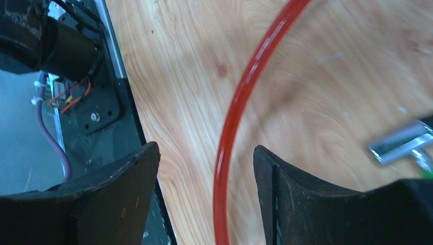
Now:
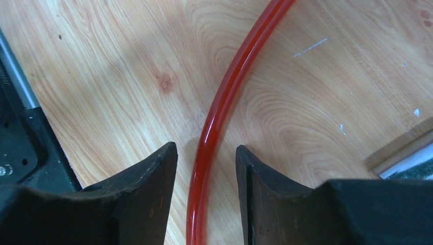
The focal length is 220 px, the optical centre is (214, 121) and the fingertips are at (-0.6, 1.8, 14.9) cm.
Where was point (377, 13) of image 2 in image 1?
[381, 39]
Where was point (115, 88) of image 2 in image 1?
[185, 70]
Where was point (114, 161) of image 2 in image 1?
[173, 121]
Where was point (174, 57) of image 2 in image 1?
[232, 54]
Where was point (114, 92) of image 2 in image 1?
[184, 72]
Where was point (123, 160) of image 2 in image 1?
[181, 121]
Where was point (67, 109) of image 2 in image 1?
[146, 81]
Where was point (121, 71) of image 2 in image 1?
[191, 59]
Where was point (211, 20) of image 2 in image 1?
[262, 32]
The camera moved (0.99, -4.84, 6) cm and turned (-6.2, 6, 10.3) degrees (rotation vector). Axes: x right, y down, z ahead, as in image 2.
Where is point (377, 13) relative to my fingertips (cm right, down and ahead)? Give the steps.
In image 1: (381, 39)
Lens distortion: small
Without the rotation = (381, 39) rotated by (6.2, -6, -10.3) degrees = (336, -9)
Shift in x = 336 - 377 = -41 px
Pixels from centre = 336 - 214 = 122 px
Depth = (focal length × move right - pixels from centre × move ahead) / shift = (220 × 0.99 - 122 × 6) / (-41) = (217.8 - 732) / (-41) = -514.2 / (-41) = 12.5 cm
Right of the camera ≈ 9.4 cm
Down from the camera ≈ -6.2 cm
From the fingertips = (right, down, depth) - fingertips = (9.4, -6.2, 12.5) - (-0.6, 1.8, 14.9) = (10.0, -8.0, -2.4) cm
If I closed now, would that point be between the fingertips? no
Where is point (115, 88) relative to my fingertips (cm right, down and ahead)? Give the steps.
In image 1: (185, 70)
Lens distortion: small
Without the rotation = (185, 70) rotated by (6.2, -6, -10.3) degrees = (149, 51)
Shift in y = 51 - 88 = -37 px
Pixels from centre = 51 - 121 = -70 px
Depth = (focal length × move down - pixels from centre × move ahead) / shift = (220 × (-4.84) - (-70) × 6) / (-37) = (-1064.8 - (-420)) / (-37) = -644.8 / (-37) = 17.4 cm
Right of the camera = (x - centre x) × depth / focal length = (115 - 214) × 17.4 / 220 = -7.8 cm
Down from the camera = (y - centre y) × depth / focal length = (88 - 121) × 17.4 / 220 = -2.6 cm
From the fingertips = (right, down, depth) - fingertips = (-7.8, -2.6, 17.4) - (-0.6, 1.8, 14.9) = (-7.2, -4.4, 2.5) cm
If I closed now, would that point be between the fingertips? no
